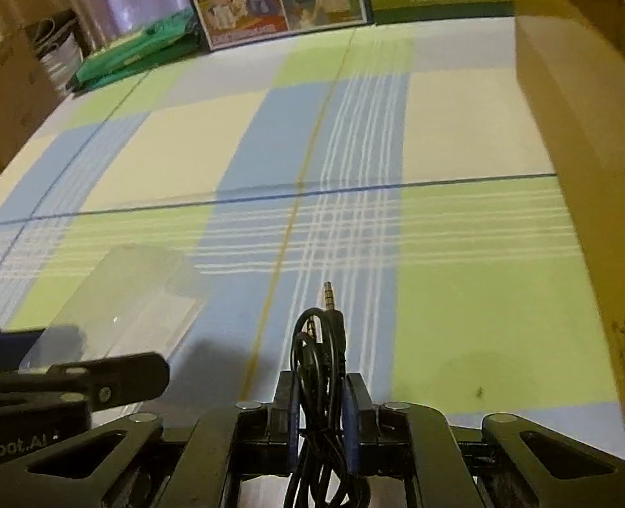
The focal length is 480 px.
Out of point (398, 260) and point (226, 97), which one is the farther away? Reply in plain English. Point (226, 97) is further.
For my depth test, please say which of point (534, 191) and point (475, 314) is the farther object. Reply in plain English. Point (534, 191) is further.
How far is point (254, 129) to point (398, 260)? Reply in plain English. roughly 219 millimeters
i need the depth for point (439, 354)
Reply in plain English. Around 239 millimeters.
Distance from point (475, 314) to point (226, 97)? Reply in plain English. roughly 372 millimeters
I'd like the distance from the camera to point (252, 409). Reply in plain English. Depth: 96 millimeters.
